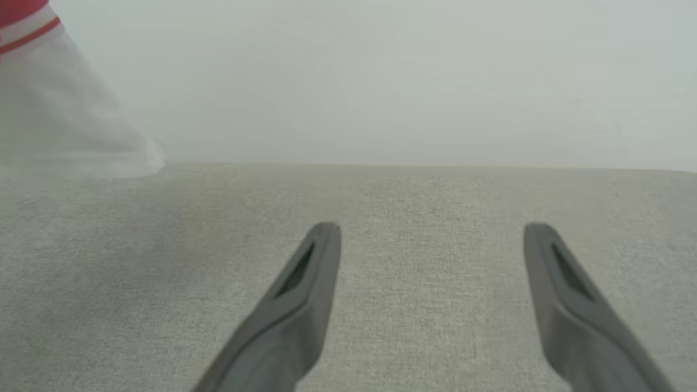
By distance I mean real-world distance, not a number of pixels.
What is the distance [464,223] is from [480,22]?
0.286 m

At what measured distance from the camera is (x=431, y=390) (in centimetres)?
23.6

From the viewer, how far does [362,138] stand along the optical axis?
628mm

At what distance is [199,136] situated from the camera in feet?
2.194

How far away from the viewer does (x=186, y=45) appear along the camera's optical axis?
1.983 feet

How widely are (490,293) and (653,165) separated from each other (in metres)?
0.445

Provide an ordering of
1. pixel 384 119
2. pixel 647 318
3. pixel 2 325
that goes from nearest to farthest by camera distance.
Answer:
pixel 647 318 → pixel 2 325 → pixel 384 119

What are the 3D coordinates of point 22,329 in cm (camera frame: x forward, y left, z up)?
(30.8, 20.0, -8.3)

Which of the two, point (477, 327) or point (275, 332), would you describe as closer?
point (275, 332)

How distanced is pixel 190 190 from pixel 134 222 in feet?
0.191

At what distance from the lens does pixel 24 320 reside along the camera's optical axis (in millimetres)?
315

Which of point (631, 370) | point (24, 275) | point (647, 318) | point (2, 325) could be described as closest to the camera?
point (631, 370)

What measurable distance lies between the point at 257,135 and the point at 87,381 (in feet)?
1.396

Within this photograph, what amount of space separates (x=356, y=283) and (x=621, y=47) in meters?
0.444

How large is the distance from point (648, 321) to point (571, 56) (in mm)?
374

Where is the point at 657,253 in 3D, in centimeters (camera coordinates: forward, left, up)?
(30.8, -22.8, -4.2)

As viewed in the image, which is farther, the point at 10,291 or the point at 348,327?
the point at 10,291

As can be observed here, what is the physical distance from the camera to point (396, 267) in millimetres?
318

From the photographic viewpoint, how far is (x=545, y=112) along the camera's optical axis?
0.565m

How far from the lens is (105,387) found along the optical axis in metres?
0.264

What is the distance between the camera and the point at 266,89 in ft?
2.017

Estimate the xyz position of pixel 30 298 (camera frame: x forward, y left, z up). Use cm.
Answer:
(33.2, 21.0, -6.8)

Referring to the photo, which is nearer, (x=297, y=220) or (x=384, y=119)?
(x=297, y=220)
